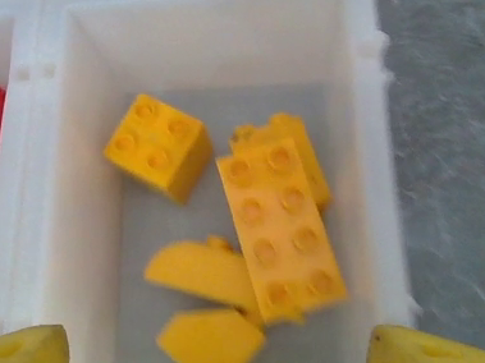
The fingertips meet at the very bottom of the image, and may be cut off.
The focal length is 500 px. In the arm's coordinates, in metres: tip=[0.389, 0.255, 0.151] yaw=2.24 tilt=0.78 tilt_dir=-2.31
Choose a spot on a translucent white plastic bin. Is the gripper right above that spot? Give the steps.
Translucent white plastic bin: at (236, 47)
Where the gripper would land: (260, 337)
Error right in the picture ≈ -0.007 m
Error up in the picture ≈ 0.117 m
Picture right, in the arm's axes = (cos(yaw), sin(yaw)) = (cos(2.24), sin(2.24)) = (-0.620, 0.784)
Picture up, in the arm's axes = (-sin(yaw), cos(yaw)) = (-0.784, -0.620)
Move = error right × picture right + error up × picture up = -0.007 × (-0.620, 0.784) + 0.117 × (-0.784, -0.620) = (-0.087, -0.078) m
Goal = tip + move = (0.389, 0.255) + (-0.087, -0.078) = (0.302, 0.177) m
Length of the move = √((-0.087)² + (-0.078)²) = 0.117 m
Lined up (within 0.02 m)? 0.117 ≥ 0.02, so no
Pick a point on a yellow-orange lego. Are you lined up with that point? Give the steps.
Yellow-orange lego: at (293, 269)
Where the gripper would land: (260, 337)
Error right in the picture ≈ 0.014 m
Error up in the picture ≈ 0.024 m
Picture right, in the arm's axes = (cos(yaw), sin(yaw)) = (cos(2.24), sin(2.24)) = (-0.620, 0.784)
Picture up, in the arm's axes = (-sin(yaw), cos(yaw)) = (-0.784, -0.620)
Move = error right × picture right + error up × picture up = 0.014 × (-0.620, 0.784) + 0.024 × (-0.784, -0.620) = (-0.027, -0.004) m
Goal = tip + move = (0.389, 0.255) + (-0.027, -0.004) = (0.362, 0.251) m
Length of the move = √((-0.027)² + (-0.004)²) = 0.027 m
Lined up (within 0.02 m)? 0.027 ≥ 0.02, so no
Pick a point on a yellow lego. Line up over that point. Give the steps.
Yellow lego: at (163, 146)
Where the gripper would land: (260, 337)
Error right in the picture ≈ -0.037 m
Error up in the picture ≈ 0.074 m
Picture right, in the arm's axes = (cos(yaw), sin(yaw)) = (cos(2.24), sin(2.24)) = (-0.620, 0.784)
Picture up, in the arm's axes = (-sin(yaw), cos(yaw)) = (-0.784, -0.620)
Move = error right × picture right + error up × picture up = -0.037 × (-0.620, 0.784) + 0.074 × (-0.784, -0.620) = (-0.035, -0.075) m
Goal = tip + move = (0.389, 0.255) + (-0.035, -0.075) = (0.354, 0.180) m
Length of the move = √((-0.035)² + (-0.075)²) = 0.083 m
Lined up to begin with (within 0.02 m)? 0.083 ≥ 0.02, so no
